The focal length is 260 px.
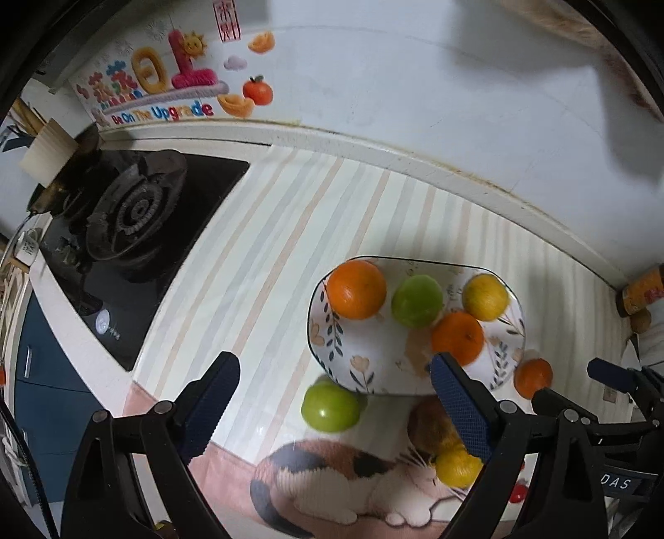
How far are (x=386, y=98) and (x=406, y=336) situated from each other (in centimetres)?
31.7

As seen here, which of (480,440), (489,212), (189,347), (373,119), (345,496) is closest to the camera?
(480,440)

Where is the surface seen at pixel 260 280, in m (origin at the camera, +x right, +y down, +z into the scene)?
(-0.096, -0.002, 0.323)

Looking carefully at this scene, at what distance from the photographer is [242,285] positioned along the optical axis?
32.1 cm

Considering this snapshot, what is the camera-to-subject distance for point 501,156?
27.7cm

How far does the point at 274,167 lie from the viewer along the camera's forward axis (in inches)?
15.69

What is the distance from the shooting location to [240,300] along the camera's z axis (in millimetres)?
313

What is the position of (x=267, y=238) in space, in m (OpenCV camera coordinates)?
(-0.094, -0.062, 0.346)

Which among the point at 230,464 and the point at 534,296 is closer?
the point at 230,464

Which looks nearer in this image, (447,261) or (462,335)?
(462,335)

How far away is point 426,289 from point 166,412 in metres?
0.25

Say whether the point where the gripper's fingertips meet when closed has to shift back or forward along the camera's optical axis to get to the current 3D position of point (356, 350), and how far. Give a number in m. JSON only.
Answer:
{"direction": "forward", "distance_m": 0.152}

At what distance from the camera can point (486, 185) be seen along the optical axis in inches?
13.05

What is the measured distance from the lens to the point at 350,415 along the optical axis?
227 millimetres

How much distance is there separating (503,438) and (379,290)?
213 mm

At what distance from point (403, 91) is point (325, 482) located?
497mm

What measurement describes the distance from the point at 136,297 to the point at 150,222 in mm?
126

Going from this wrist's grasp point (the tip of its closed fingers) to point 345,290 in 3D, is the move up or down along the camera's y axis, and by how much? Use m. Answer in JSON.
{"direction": "up", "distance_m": 0.026}

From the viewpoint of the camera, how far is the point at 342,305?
257 millimetres

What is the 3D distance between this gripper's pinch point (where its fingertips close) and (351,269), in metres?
0.14

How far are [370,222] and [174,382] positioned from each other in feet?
1.16

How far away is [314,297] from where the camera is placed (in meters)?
0.28

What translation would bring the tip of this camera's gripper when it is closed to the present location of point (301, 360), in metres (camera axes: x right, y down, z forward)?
(-0.037, 0.056, 0.156)

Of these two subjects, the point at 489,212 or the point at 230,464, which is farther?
the point at 489,212

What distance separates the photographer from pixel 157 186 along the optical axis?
1.193 ft

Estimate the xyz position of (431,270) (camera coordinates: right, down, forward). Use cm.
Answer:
(12.1, -1.4, 30.1)

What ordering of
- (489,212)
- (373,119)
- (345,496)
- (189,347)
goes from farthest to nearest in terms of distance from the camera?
(489,212) → (373,119) → (189,347) → (345,496)
